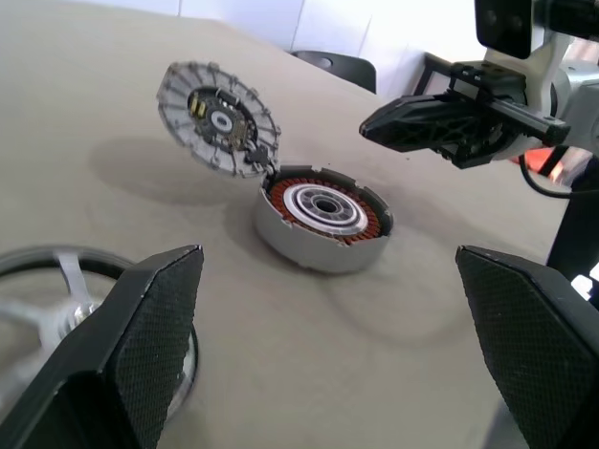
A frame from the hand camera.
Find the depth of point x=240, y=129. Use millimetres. 261 millimetres
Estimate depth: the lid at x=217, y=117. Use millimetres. 253 millimetres
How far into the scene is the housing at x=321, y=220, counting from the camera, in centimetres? 23.4 centimetres
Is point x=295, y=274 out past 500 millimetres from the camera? no
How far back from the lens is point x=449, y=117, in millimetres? 223 millimetres
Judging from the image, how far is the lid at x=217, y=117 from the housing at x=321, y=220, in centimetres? 10.0 centimetres
